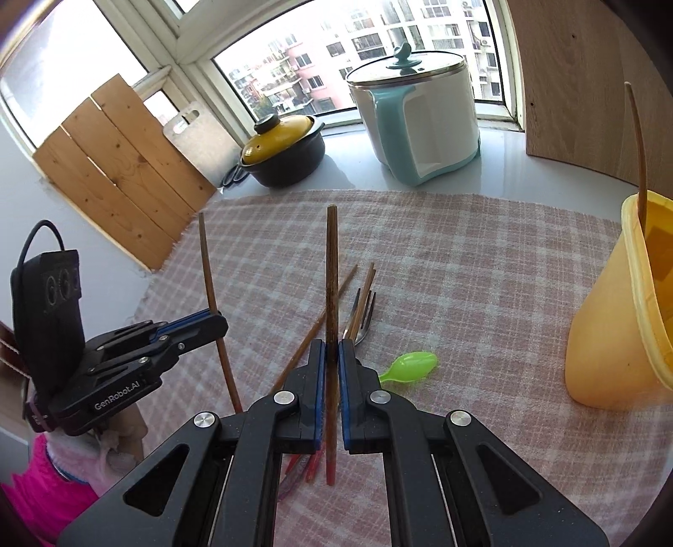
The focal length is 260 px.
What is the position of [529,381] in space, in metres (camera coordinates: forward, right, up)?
(0.156, 0.164, -0.084)

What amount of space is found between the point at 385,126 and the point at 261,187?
1.080 ft

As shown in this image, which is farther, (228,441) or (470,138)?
(470,138)

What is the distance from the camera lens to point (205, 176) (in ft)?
1.841

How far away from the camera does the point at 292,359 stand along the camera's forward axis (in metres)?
0.259

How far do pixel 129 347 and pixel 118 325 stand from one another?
46.0 centimetres

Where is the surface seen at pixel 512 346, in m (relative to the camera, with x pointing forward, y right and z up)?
(0.178, 0.155, -0.057)

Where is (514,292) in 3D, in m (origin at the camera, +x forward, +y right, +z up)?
(0.199, 0.171, -0.012)

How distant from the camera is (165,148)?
1.498 feet

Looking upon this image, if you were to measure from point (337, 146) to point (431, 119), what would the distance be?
26.2 centimetres

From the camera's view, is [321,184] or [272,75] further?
[272,75]

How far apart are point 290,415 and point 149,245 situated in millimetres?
595

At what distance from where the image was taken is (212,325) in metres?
0.165

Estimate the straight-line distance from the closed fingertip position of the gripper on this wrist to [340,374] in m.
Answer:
0.036

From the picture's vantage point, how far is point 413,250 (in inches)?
10.64

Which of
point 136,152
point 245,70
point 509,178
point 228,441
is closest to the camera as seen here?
point 228,441

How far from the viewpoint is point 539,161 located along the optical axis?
257 millimetres

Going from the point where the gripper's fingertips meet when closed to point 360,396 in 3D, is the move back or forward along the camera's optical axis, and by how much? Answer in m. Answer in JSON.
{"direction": "back", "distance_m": 0.051}

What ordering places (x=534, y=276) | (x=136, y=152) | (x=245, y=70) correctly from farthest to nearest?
(x=245, y=70), (x=136, y=152), (x=534, y=276)

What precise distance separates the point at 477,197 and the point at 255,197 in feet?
1.283

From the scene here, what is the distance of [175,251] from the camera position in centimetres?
51.9

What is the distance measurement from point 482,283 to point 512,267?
3.9cm

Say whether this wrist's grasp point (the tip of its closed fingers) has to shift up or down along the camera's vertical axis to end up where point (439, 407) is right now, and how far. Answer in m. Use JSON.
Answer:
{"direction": "down", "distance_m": 0.068}

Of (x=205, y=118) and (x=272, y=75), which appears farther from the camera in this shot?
(x=205, y=118)

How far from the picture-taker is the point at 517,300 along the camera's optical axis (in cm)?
19.4

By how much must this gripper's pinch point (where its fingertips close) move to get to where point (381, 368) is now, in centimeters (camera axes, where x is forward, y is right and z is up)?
(9.1, 4.4, -4.3)

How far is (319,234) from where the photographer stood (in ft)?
1.123
